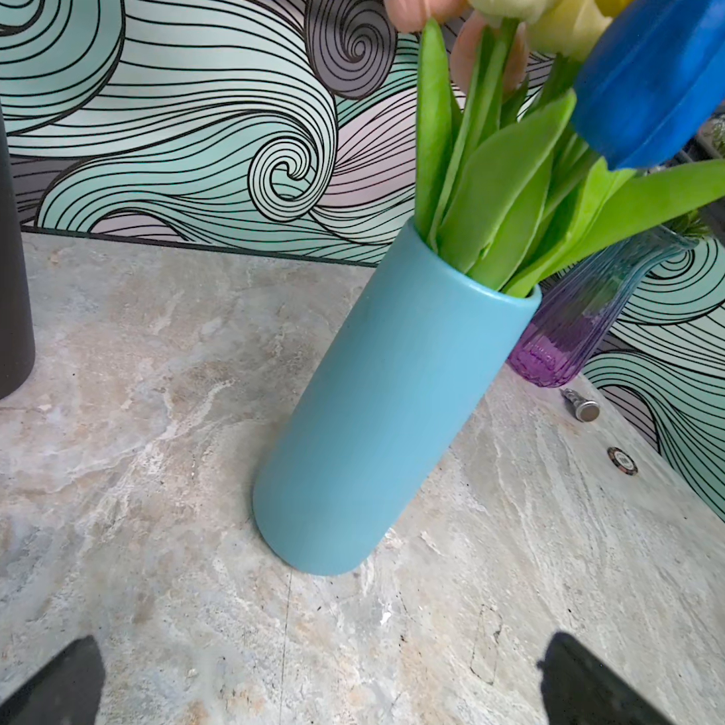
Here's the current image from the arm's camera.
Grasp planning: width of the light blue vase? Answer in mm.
83

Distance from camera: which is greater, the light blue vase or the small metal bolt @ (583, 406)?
small metal bolt

